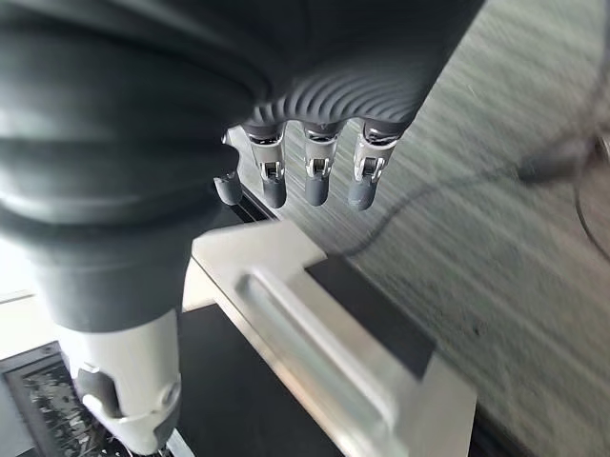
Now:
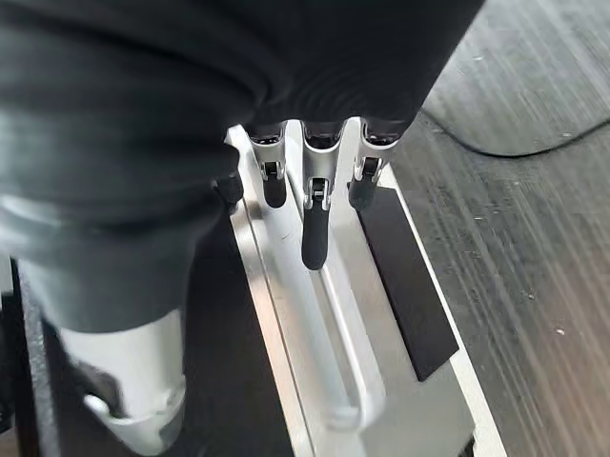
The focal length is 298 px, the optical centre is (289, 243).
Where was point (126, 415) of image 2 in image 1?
on the gripper
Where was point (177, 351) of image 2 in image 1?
on the gripper
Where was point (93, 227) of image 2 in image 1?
on the gripper
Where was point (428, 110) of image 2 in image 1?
[303, 226]
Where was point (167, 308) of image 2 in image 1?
on the gripper
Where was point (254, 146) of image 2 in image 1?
on the gripper
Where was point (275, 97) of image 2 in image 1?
on the gripper
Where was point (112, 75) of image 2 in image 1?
on the gripper
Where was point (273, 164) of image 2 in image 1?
on the gripper
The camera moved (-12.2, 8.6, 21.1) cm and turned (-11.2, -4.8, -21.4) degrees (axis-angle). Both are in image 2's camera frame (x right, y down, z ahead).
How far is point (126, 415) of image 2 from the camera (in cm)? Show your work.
In image 1: it moves with the camera, so can't triangulate
Depth by eye: about 7.2 cm
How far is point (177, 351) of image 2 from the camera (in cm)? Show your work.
In image 1: it moves with the camera, so can't triangulate
Depth by eye: about 7.6 cm
